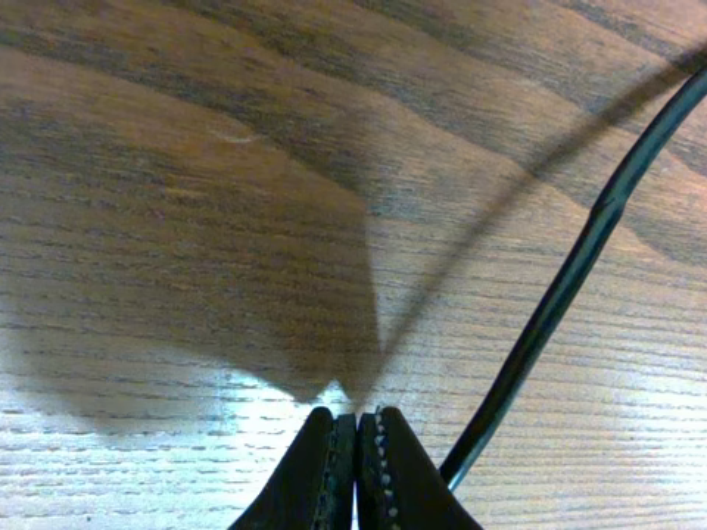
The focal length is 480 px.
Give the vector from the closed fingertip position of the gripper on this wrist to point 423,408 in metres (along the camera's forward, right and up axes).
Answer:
(0.018, 0.017, 0.000)

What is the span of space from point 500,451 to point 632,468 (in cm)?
5.2

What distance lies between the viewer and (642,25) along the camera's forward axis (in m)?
0.090

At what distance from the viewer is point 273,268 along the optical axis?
9.0 cm

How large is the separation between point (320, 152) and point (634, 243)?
77 millimetres

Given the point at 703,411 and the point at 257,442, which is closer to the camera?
the point at 257,442

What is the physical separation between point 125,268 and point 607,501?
0.510 feet

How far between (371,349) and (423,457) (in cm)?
3.3

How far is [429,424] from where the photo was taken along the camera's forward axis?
4.57 inches

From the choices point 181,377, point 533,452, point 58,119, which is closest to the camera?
point 58,119

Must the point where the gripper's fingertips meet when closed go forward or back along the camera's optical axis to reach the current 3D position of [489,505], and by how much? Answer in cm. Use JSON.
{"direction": "forward", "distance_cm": 3.9}

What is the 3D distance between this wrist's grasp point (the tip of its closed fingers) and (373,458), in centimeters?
1.7

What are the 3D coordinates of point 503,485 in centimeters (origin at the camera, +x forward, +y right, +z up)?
(13.2, 4.2, -6.1)

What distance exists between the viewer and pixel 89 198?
7.7cm

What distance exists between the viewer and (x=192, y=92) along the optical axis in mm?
75

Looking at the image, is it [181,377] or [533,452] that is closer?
[181,377]

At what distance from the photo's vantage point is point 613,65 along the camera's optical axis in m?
0.091

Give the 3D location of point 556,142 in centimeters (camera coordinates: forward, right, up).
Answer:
(9.5, 4.0, 2.4)

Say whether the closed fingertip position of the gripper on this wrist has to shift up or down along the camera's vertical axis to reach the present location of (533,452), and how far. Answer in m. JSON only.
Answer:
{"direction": "down", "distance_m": 0.018}

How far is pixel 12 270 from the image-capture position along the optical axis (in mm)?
78

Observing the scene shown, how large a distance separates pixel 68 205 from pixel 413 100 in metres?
0.060

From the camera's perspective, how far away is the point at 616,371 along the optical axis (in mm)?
126

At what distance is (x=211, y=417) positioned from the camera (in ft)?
0.326

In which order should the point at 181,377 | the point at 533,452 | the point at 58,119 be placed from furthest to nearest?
the point at 533,452 > the point at 181,377 > the point at 58,119

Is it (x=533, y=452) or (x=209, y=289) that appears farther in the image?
(x=533, y=452)

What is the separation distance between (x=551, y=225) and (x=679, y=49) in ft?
0.138

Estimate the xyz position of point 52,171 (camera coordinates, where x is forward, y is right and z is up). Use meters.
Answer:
(0.074, -0.047, 0.015)
